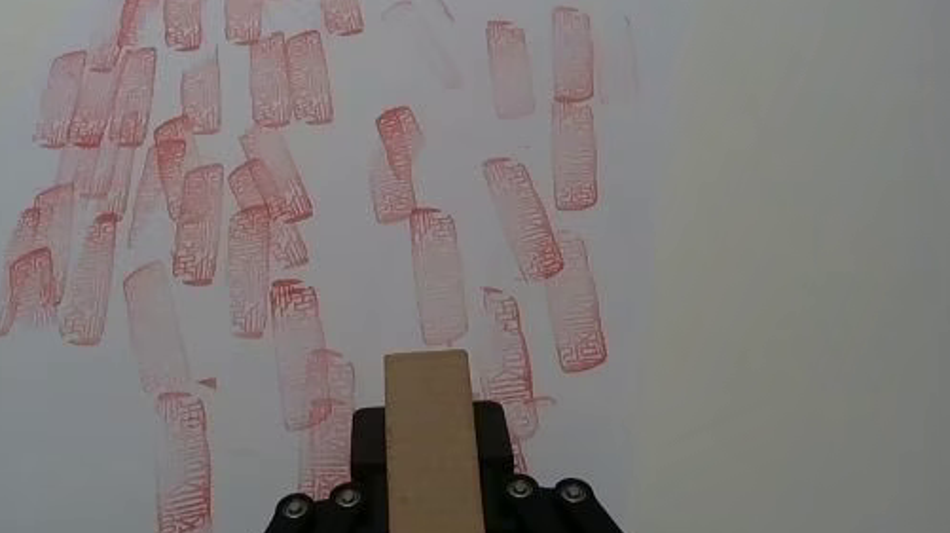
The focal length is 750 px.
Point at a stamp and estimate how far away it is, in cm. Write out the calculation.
Pixel: (431, 414)
Endpoints: (387, 470), (478, 463)
Apparent span = √((478 - 387)² + (470 - 463)²) = 91 px
Physical span ≈ 1.8 cm
Distance from the camera = focal length × physical span / apparent span = 750 × 1.8 / 91 = 14.8 cm
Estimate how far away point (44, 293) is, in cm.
19.4
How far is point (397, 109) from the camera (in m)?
0.206
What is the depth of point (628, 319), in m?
0.175
